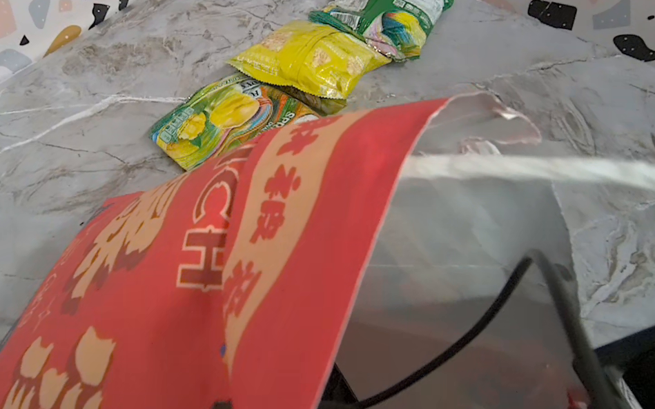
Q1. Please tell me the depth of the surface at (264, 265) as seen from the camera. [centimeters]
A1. 10.4cm.

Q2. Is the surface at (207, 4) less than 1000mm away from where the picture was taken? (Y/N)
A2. Y.

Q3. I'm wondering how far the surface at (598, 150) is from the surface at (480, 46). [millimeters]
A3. 163mm.

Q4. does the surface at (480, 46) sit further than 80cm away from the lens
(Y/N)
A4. N.

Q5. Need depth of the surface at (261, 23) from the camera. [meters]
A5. 0.556m.

